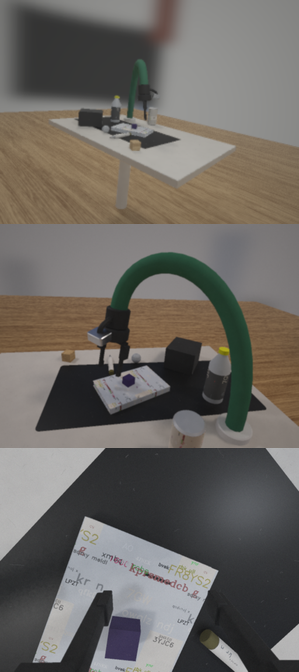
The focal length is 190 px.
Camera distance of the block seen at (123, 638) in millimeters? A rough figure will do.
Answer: 174 mm
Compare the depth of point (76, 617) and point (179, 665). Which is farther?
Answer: Point (179, 665)
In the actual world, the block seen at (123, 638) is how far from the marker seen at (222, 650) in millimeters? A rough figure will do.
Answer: 118 mm
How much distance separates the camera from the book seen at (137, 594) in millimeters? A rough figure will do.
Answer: 195 mm
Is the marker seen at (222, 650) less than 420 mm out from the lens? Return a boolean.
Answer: True
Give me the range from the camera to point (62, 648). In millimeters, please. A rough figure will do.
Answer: 199 mm
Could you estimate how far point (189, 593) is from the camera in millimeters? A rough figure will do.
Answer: 199 mm
